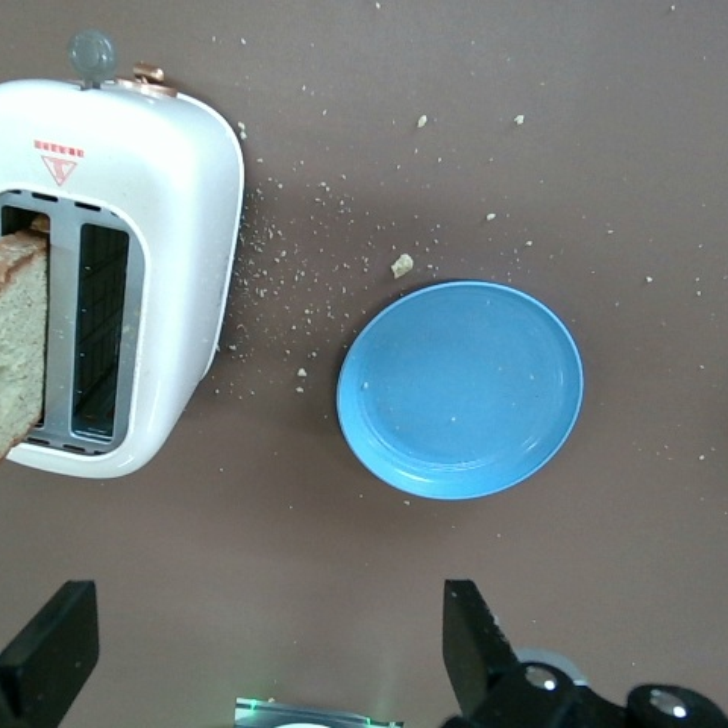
> In comparison to the blue plate at pixel column 461, row 382, how is the toaster placed relative to the camera: closer or farther?
closer
> Toward which side of the frame must the blue plate at pixel column 461, row 382 be moved to get to the toaster? Say left or right.
left
> Quick check: is the blue plate at pixel column 461, row 382 less than 8cm wide?
No
> vertically in the picture, does the toaster go down or up to reach the blue plate at pixel column 461, row 382?
down
